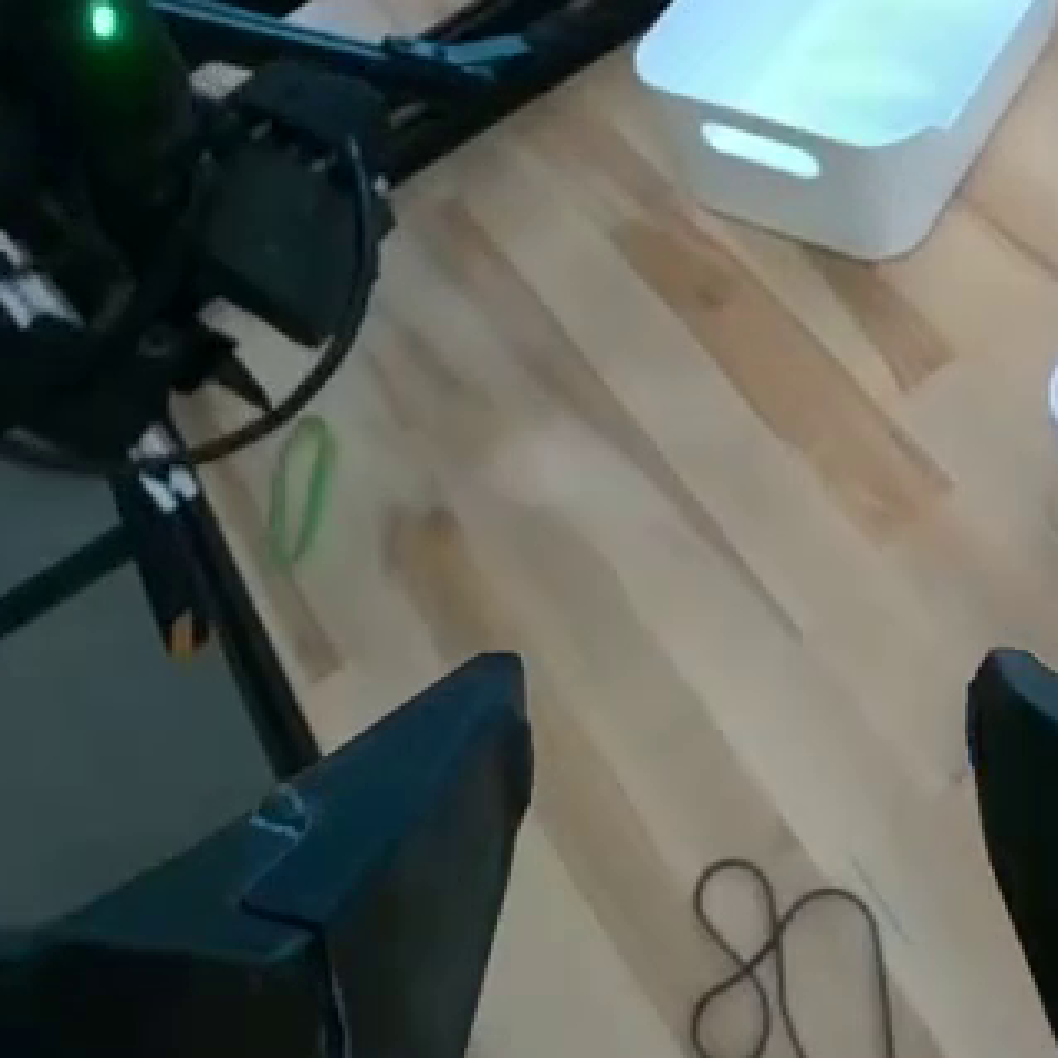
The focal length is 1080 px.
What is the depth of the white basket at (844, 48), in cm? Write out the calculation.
Real size ≈ 16.5 cm
Edges: (658, 96), (1013, 96)
Size in the image = 1013 − 658 = 355 px
Depth = focal length × real size / size in the image = 1080 × 16.5 / 355 = 50.2 cm
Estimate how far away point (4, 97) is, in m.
0.309
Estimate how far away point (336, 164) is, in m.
0.392
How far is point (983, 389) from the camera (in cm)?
45.3
